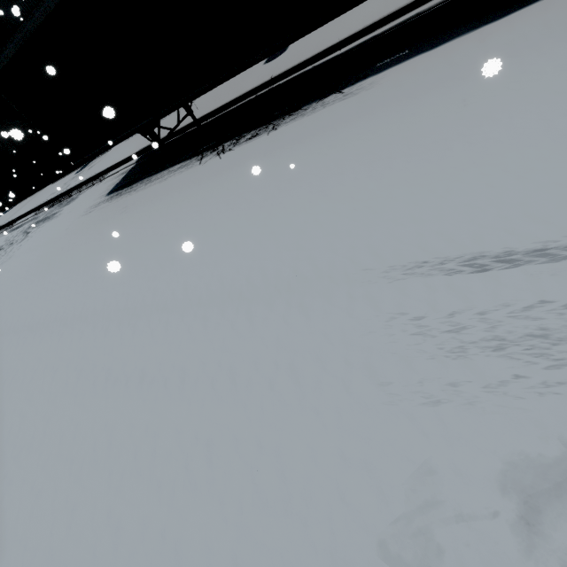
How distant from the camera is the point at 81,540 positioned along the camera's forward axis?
7.49 ft

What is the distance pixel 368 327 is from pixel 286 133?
5.14 metres

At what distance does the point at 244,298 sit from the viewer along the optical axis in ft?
10.7

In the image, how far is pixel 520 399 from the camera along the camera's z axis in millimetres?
1608

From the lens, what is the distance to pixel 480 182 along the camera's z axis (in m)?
2.75

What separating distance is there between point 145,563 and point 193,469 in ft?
1.94

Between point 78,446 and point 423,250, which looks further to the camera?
point 78,446

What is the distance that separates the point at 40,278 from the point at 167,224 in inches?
181

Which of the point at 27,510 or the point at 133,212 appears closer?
the point at 27,510

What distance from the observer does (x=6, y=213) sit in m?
21.9

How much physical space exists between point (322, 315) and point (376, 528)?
1488 mm

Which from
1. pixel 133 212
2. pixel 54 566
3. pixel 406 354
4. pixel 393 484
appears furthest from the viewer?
pixel 133 212

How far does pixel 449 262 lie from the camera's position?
7.72 ft

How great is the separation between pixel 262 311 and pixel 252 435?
1181mm

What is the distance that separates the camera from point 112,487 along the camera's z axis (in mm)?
2465

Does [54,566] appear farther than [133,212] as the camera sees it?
No

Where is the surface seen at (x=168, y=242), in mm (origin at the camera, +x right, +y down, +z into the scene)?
(-2098, -753, 5184)

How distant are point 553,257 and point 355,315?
1437 millimetres

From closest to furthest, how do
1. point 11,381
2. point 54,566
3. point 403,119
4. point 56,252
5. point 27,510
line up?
point 54,566
point 27,510
point 403,119
point 11,381
point 56,252

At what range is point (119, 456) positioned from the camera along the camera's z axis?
2639mm

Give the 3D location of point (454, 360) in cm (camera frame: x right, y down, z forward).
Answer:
(114, 51, 190)

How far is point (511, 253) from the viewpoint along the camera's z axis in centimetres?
217

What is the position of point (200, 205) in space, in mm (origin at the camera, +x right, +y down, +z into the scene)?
(-1642, -1555, 5621)
